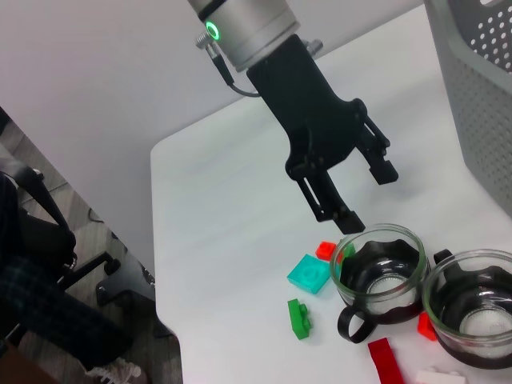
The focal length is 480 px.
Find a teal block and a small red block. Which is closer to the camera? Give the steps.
Teal block: pixel (310, 275), depth ≈ 44.1 cm
Small red block: pixel (426, 328), depth ≈ 35.7 cm
Comparison: 35.7 < 44.1
Closer to the camera: small red block
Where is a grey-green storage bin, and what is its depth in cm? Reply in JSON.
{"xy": [472, 31], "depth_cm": 42.6}
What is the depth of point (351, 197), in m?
0.510
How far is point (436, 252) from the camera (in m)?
0.413
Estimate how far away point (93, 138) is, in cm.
79.2
